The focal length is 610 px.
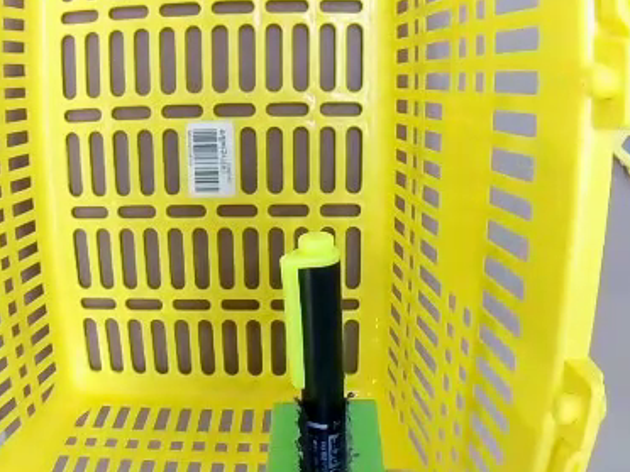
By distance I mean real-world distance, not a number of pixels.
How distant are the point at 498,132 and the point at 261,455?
0.206 metres

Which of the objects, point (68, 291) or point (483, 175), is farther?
point (68, 291)

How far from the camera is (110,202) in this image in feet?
1.058

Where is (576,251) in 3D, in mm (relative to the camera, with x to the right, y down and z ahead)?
(67, 4, 147)

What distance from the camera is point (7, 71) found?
0.279 m

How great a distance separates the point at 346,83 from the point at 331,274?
0.205 metres

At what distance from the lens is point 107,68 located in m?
0.304

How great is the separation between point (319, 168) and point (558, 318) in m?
0.188

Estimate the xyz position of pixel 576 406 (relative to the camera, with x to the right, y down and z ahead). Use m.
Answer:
(0.069, 0.045, 0.148)

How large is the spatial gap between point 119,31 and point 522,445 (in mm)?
274

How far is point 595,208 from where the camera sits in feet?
0.477

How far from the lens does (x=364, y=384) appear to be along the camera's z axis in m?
0.349

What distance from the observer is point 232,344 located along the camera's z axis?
345mm

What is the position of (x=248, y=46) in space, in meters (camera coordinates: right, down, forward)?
(-0.034, -0.098, 0.306)

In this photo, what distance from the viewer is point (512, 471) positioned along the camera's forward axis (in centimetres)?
17.6

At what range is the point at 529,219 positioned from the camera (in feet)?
0.552

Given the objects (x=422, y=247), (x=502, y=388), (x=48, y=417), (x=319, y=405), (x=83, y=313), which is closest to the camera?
(x=319, y=405)

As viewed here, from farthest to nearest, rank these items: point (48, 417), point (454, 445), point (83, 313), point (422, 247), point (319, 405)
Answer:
point (83, 313) > point (48, 417) > point (422, 247) > point (454, 445) > point (319, 405)

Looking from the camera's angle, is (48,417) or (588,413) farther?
(48,417)

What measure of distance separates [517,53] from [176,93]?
0.636ft

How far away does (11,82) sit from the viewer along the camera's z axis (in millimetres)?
278

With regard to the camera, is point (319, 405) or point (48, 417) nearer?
point (319, 405)
